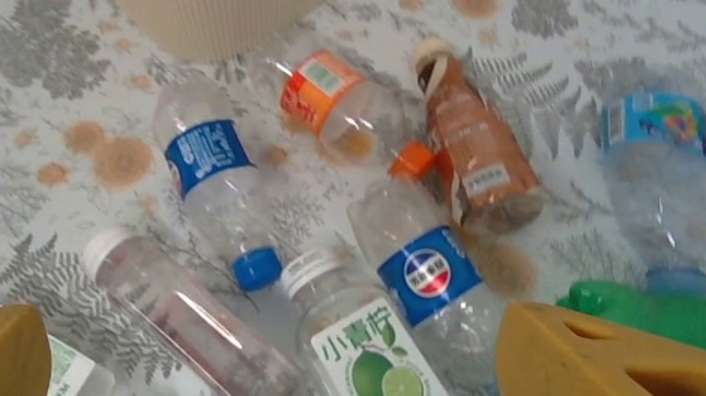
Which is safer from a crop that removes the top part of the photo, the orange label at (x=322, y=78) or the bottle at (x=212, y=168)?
the bottle
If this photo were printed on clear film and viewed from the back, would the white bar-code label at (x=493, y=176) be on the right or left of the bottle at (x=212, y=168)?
left
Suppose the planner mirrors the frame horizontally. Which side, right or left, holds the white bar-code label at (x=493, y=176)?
left
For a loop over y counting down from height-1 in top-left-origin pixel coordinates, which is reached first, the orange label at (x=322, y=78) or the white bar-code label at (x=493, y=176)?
the white bar-code label
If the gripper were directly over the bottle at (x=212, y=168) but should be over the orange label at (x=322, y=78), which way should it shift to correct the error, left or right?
right
